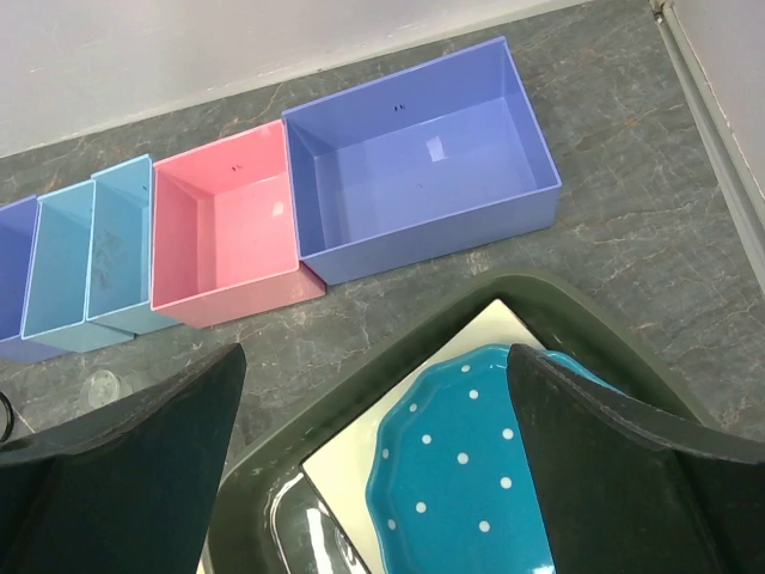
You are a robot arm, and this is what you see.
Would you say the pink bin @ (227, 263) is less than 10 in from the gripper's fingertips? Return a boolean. false
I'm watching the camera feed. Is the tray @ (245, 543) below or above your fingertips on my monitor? The tray @ (245, 543) appears below the fingertips in the 2D image.
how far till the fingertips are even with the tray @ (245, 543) The axial distance from the jaws to the tray @ (245, 543) is 0.3 in.
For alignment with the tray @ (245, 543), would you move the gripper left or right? In this image, the tray @ (245, 543) sits on the gripper's left.
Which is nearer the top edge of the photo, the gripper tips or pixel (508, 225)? Pixel (508, 225) is nearer the top of the photo than the gripper tips.
